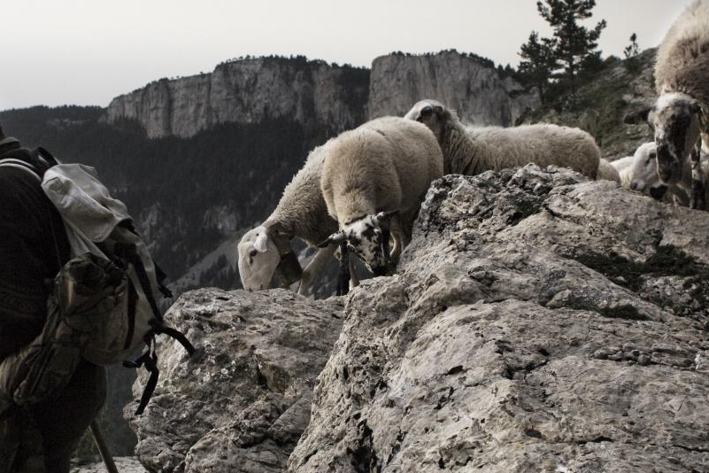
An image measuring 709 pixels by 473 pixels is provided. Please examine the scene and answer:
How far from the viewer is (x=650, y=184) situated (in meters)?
8.59

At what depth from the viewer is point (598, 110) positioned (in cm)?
3767

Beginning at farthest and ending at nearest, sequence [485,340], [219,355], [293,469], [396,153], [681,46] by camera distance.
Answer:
[396,153] → [681,46] → [219,355] → [293,469] → [485,340]

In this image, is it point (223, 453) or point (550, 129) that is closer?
point (223, 453)

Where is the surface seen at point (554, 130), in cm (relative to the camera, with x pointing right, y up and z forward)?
(301, 158, 1337)

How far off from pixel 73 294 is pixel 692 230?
12.4 feet

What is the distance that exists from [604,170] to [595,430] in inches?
387

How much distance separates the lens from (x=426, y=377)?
3950 mm

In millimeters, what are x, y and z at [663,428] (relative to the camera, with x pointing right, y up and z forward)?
(1134, -720, 3167)

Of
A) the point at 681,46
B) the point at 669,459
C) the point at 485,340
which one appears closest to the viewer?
the point at 669,459

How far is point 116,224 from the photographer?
3969 mm

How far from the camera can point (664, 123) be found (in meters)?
7.06

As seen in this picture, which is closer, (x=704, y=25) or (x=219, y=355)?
(x=219, y=355)

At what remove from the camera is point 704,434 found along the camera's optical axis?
3.15 m

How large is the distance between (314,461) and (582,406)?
1692 mm

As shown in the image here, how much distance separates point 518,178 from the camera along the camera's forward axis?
21.9 feet

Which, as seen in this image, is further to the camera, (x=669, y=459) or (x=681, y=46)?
(x=681, y=46)

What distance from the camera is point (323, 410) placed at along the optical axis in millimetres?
4851

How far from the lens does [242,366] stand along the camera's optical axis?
5.89 meters

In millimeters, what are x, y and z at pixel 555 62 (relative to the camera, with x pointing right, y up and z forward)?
(11215, 9729, 50000)

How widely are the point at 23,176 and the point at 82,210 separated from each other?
33 centimetres

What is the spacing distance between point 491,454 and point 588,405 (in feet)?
1.48

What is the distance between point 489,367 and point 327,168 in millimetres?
8653
